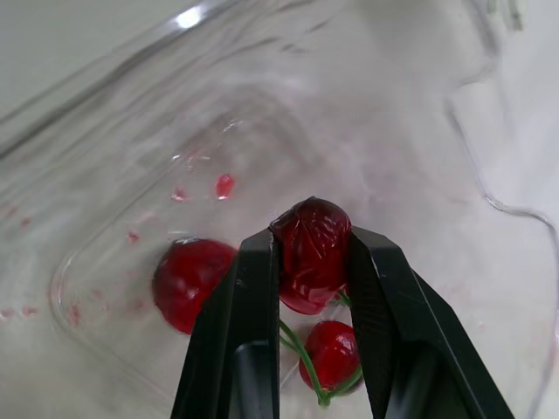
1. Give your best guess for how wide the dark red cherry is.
~0.7 inches
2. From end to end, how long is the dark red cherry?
~1.2 inches
